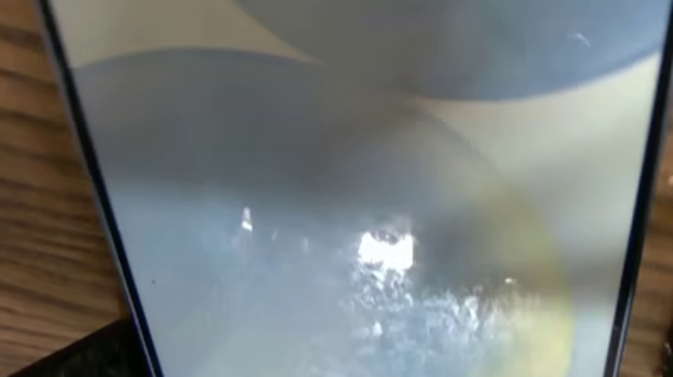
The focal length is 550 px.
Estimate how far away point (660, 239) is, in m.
0.087
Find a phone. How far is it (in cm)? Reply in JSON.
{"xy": [369, 73], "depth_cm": 7.0}
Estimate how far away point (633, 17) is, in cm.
6.8
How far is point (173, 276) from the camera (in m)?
0.083
